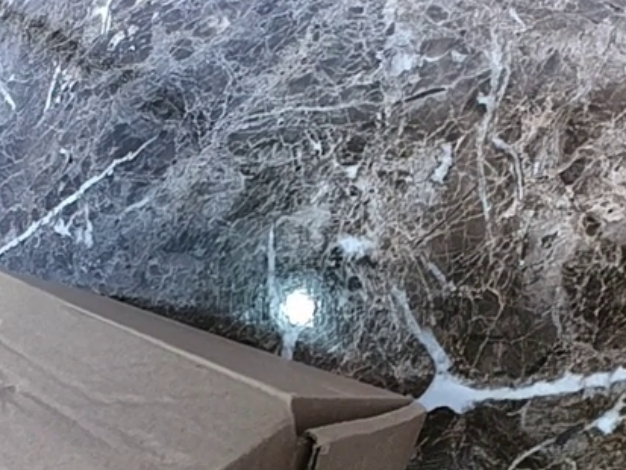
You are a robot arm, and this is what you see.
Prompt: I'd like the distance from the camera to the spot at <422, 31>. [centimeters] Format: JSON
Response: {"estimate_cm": 21.0}

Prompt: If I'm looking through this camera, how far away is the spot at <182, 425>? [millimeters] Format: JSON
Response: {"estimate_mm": 99}

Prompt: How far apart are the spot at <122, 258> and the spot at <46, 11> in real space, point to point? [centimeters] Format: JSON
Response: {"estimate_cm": 27.1}

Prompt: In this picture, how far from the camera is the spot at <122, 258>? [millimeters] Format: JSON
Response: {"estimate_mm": 261}

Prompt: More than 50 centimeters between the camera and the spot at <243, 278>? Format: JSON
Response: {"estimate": false}

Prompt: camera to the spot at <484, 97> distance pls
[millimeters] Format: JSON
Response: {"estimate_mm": 191}

